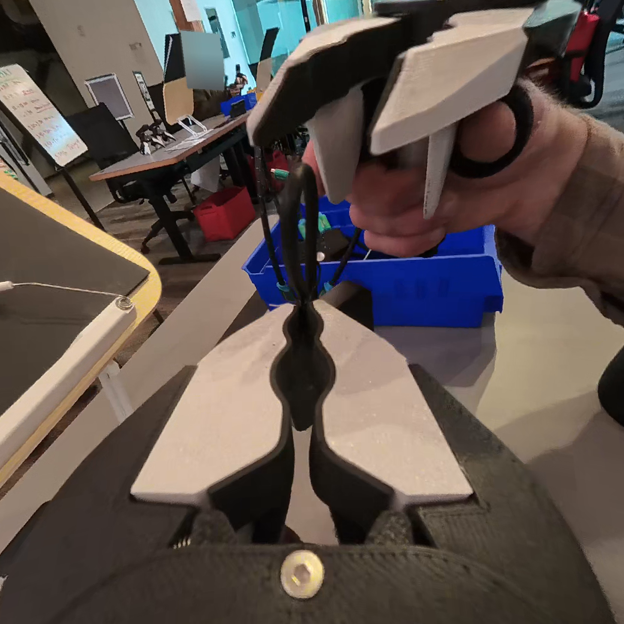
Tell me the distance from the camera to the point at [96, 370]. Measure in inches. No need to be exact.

10 inches.

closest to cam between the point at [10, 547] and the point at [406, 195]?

The point at [406, 195].

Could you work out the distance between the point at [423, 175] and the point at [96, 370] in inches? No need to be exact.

10 inches.

